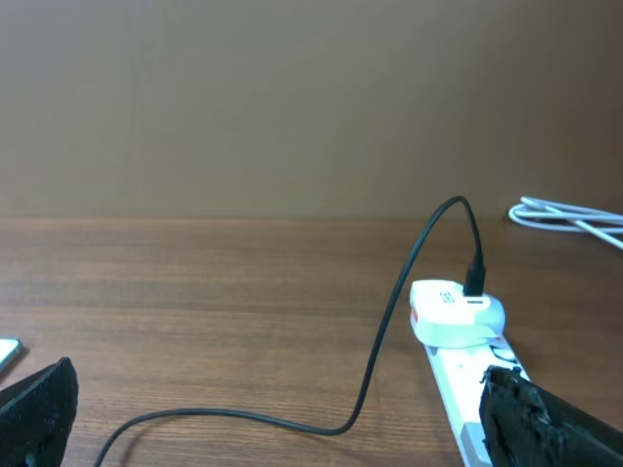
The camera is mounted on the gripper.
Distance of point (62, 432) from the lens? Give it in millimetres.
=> I'd estimate 86 mm.
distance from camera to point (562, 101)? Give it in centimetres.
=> It's 59.2 cm away.
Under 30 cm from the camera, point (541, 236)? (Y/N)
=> N
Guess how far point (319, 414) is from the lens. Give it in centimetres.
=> Maybe 31.5 cm.
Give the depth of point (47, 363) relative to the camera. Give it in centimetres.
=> I'd estimate 34.9 cm.
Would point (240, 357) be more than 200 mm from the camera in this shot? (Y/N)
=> Y
